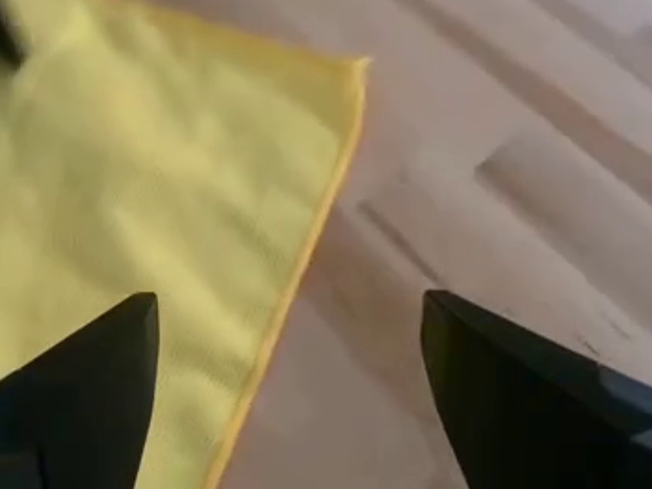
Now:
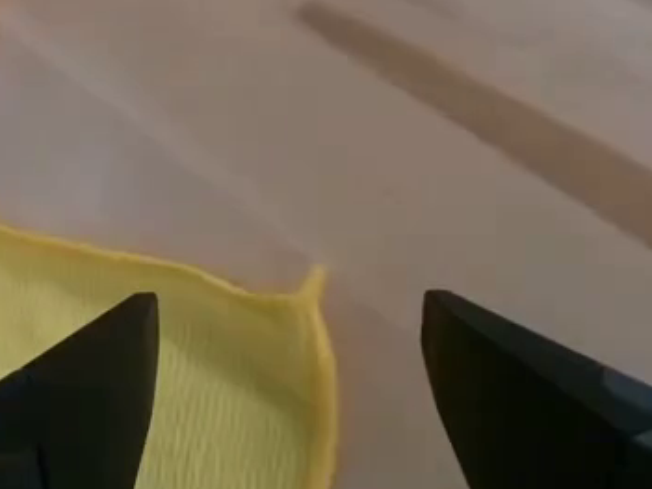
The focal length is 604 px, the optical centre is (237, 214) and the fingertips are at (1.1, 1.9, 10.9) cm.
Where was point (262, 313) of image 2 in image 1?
[330, 68]
